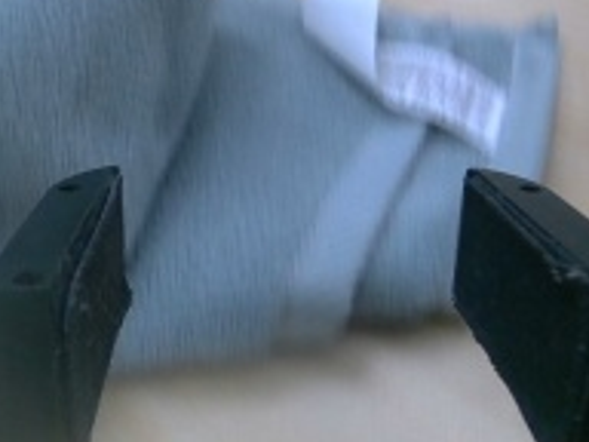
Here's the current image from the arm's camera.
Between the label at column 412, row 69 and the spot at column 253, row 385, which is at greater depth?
My answer is the label at column 412, row 69.
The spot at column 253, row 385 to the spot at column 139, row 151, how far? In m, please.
Somewhere around 0.090 m.
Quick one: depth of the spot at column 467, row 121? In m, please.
The depth is 0.223 m.
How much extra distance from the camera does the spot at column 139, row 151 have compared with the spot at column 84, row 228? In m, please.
I'd say 0.143 m.
